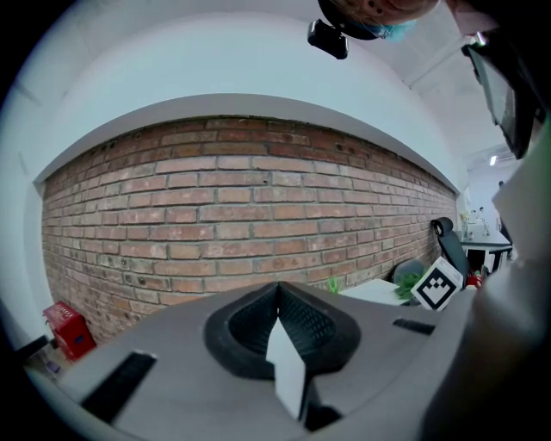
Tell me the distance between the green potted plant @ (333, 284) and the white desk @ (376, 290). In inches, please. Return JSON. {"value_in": 9.7}
